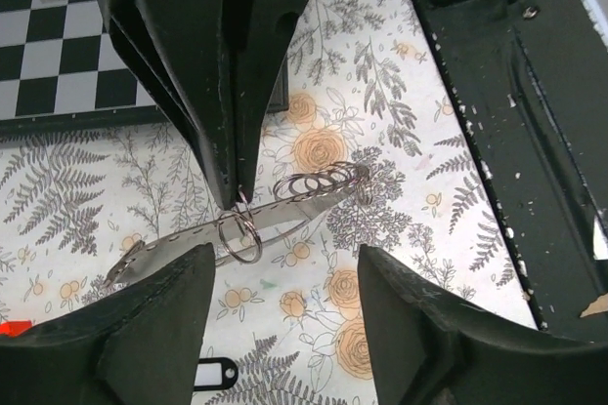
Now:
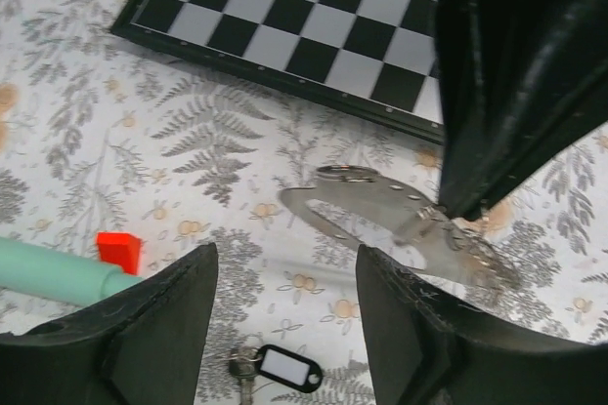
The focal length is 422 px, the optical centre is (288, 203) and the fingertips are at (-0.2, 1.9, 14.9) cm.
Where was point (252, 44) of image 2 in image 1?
[57, 97]
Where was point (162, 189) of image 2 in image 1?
[32, 266]
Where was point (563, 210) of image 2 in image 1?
[389, 124]
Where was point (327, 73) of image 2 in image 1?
[135, 94]
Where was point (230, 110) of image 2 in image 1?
[67, 165]
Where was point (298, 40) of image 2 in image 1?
[97, 75]
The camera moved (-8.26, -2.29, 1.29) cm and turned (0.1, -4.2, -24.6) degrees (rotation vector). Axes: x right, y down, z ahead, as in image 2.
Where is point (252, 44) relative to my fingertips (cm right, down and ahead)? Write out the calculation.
Match in image 1: (57, 97)
Lens distortion: small
With the camera's turn undone = (57, 97) rotated by (-0.1, 4.2, 24.6) degrees = (157, 24)
Parallax in x = 157 − 252 = -95 px
Pixels from centre = 157 − 288 = -131 px
Depth = (focal length × move right − pixels from centre × move ahead) / parallax = (422 × (-8.26) − (-131) × 1.29) / (-95) = (-3485.72 − (-168.99)) / (-95) = -3316.73 / (-95) = 34.9 cm
Right of the camera ≈ -3.0 cm
Down from the camera ≈ -13.3 cm
Offset = (right, down, depth) − fingertips = (-3.0, -13.3, 34.9) − (-0.2, 1.9, 14.9) = (-2.8, -15.2, 20.0) cm
Between the fingers? no
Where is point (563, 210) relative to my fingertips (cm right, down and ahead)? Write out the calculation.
Match in image 1: (389, 124)
Lens distortion: small
With the camera's turn undone = (389, 124) rotated by (-0.1, 4.2, 24.6) degrees = (446, 180)
Parallax in x = 446 − 563 = -117 px
Pixels from centre = 446 − 288 = 158 px
Depth = (focal length × move right − pixels from centre × move ahead) / parallax = (422 × (-8.26) − 158 × 1.29) / (-117) = (-3485.72 − 203.82) / (-117) = -3689.54 / (-117) = 31.5 cm
Right of the camera ≈ 20.8 cm
Down from the camera ≈ 0.5 cm
Offset = (right, down, depth) − fingertips = (20.8, 0.5, 31.5) − (-0.2, 1.9, 14.9) = (21.0, -1.4, 16.6) cm
Between the fingers? no
